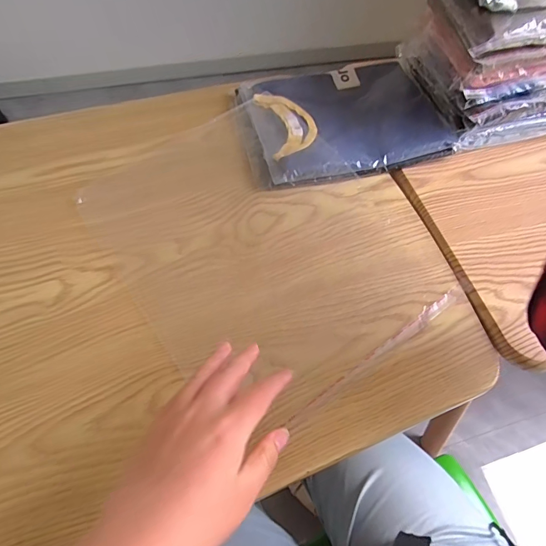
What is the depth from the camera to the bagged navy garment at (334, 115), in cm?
59.0
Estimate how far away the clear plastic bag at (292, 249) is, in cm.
47.8
